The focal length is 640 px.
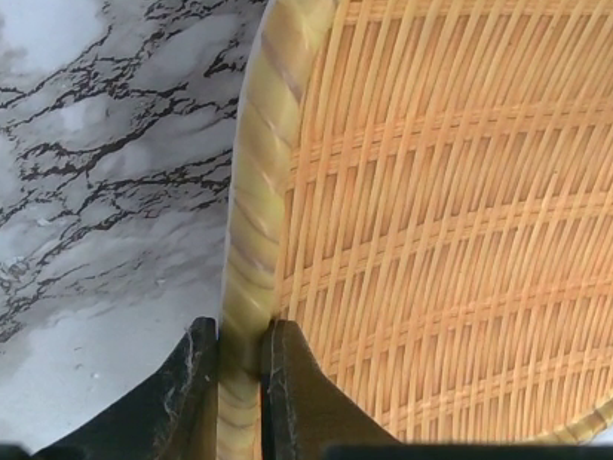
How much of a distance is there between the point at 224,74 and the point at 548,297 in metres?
0.134

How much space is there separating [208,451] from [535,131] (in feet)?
0.419

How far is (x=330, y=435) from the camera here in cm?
8.1

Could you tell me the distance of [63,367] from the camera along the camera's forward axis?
0.175 metres

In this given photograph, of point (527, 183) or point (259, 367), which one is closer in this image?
point (259, 367)

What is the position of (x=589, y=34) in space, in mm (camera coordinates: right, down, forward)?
(74, -51, 172)

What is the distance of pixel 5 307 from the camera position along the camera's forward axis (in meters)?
0.158

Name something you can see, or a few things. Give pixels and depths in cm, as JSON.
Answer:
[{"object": "woven tray", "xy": [535, 155], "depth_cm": 18.7}]

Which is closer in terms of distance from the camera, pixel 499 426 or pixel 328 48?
pixel 328 48

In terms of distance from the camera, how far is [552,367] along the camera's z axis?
23.4cm

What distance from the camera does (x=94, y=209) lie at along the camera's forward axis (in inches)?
6.06

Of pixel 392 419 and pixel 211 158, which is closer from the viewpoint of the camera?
pixel 211 158

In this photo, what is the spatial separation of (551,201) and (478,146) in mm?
39

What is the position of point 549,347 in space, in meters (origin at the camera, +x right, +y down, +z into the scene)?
(0.085, 0.042, 0.228)

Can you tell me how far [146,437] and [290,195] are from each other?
0.081 m

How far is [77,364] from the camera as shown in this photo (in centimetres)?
17.6

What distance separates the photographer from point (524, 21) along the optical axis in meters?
0.161

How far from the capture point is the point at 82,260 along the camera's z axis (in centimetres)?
16.0
